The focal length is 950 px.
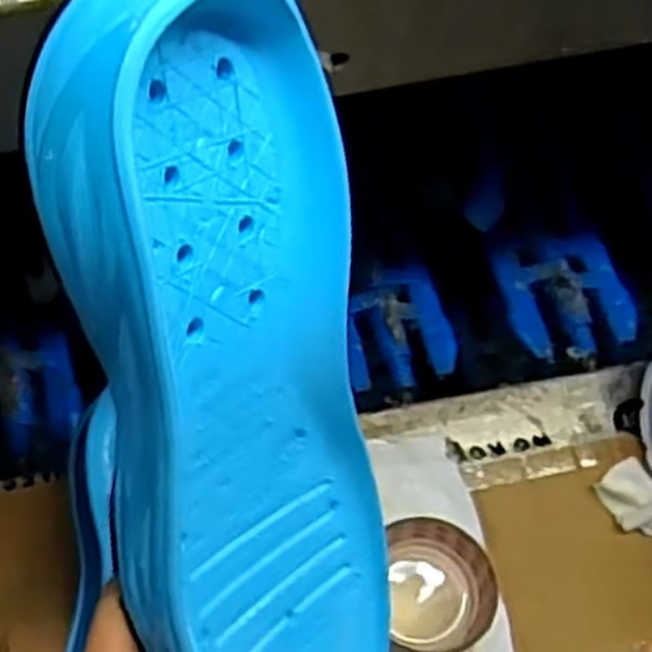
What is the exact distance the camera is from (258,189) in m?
0.270

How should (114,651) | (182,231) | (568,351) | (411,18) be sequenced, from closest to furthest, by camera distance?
(182,231) → (114,651) → (411,18) → (568,351)

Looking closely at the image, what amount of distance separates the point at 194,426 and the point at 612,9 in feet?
0.764

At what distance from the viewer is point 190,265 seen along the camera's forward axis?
25.5 cm

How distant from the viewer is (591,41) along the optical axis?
0.400 metres

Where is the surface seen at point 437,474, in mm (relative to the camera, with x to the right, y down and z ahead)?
(73, 99, 634)

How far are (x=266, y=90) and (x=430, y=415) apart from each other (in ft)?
1.398

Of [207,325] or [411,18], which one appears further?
[411,18]

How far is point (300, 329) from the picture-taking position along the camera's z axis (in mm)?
289

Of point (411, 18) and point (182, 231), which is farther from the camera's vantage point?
point (411, 18)

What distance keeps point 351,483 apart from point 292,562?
34 mm

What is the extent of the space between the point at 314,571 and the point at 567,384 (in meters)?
0.398

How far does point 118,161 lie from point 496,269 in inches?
22.42

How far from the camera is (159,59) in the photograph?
0.236 m

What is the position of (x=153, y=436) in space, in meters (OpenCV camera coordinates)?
(-0.046, 0.030, 0.248)

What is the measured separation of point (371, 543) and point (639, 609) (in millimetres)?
356

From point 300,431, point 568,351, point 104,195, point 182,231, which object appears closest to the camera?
point 104,195

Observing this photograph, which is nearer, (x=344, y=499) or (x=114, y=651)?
(x=114, y=651)

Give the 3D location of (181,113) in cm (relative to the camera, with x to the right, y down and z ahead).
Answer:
(-3.7, -5.4, 24.5)

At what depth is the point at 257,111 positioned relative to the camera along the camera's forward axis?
26.5cm

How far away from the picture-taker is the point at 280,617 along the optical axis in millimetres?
320

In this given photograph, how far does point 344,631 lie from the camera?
340 millimetres

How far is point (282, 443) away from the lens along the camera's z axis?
12.01 inches
